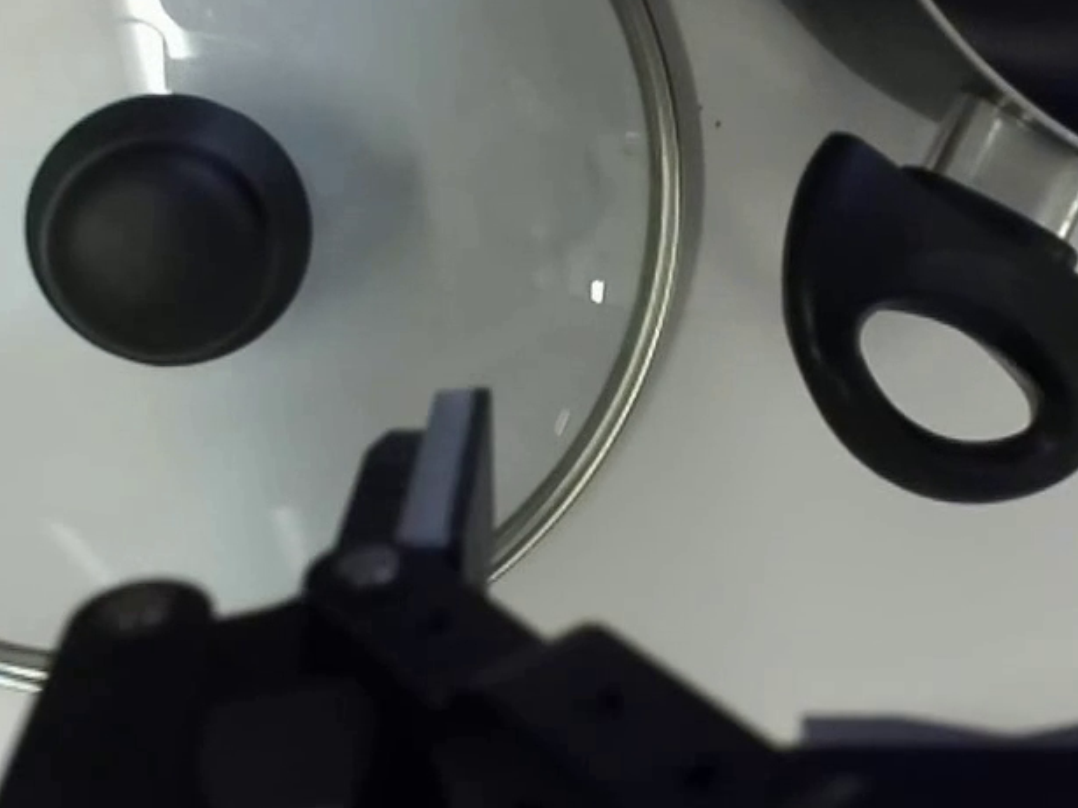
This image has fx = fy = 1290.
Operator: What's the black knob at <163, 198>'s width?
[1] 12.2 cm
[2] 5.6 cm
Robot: [2]
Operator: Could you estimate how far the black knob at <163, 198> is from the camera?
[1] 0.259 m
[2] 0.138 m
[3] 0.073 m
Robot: [1]
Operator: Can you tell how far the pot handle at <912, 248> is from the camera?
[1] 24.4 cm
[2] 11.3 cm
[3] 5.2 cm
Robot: [1]
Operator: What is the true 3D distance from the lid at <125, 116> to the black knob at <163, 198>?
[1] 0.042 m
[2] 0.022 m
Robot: [2]
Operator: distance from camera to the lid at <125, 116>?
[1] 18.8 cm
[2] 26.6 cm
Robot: [2]
